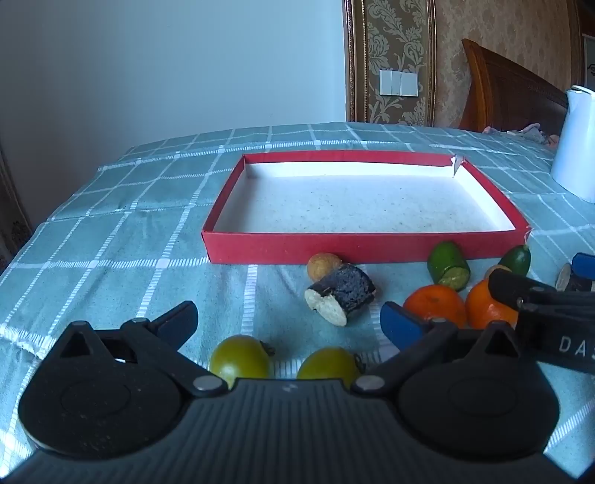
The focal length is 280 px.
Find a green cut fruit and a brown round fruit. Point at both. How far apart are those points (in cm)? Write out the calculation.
Green cut fruit: pixel (449, 269), depth: about 17.8 cm
Brown round fruit: pixel (321, 264), depth: about 19.7 cm
Gap across the image: about 9.5 cm
Depth gap = 19.7 - 17.8 = 1.9 cm
Distance = sqrt(gap across the image^2 + depth gap^2) = sqrt(9.5^2 + 1.9^2) = 9.7 cm
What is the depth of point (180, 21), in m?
0.584
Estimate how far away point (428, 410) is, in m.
0.046
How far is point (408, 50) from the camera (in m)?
0.739
